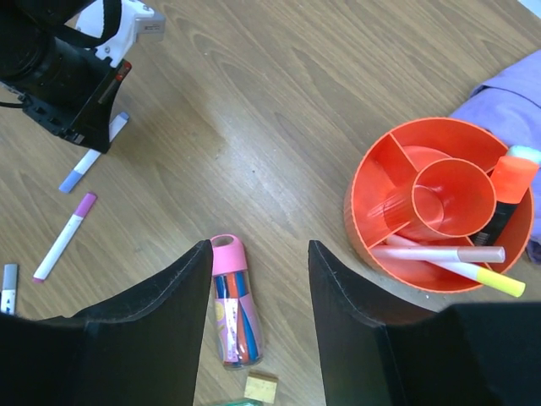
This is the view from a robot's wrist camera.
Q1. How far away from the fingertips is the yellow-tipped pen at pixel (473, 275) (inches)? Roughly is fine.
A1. 8 in

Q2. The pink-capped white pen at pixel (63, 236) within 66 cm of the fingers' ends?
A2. Yes

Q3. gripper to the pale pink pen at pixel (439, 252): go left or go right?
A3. Right

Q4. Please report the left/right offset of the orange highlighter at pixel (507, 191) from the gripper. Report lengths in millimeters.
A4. 189 mm to the right

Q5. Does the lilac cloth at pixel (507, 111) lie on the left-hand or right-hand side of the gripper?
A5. Right

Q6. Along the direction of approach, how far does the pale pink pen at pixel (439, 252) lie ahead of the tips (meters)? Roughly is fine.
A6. 0.07 m

